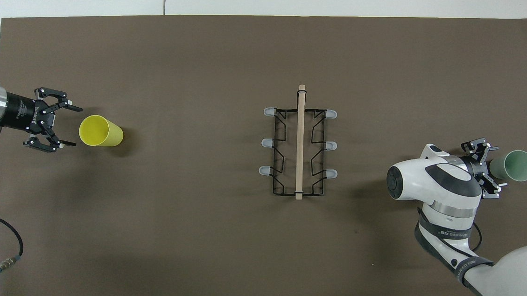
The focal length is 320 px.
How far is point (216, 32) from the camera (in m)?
0.893
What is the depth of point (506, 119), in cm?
87.3
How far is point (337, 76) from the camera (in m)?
0.882
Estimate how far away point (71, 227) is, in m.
0.836
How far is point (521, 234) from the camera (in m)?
0.839
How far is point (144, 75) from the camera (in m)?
0.881
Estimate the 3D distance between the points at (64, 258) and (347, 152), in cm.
78.3
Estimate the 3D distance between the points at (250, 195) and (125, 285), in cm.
38.8
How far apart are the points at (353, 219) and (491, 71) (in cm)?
55.9
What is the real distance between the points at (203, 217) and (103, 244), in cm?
26.0
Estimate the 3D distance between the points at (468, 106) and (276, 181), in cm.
56.2
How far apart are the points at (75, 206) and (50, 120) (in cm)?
23.3
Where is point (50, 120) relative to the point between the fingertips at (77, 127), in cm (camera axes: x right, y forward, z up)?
-1.9, -6.7, 1.2
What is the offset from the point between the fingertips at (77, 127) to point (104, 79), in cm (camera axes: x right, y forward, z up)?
3.6, 5.5, 13.7
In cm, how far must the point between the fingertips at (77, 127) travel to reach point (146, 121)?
16.6
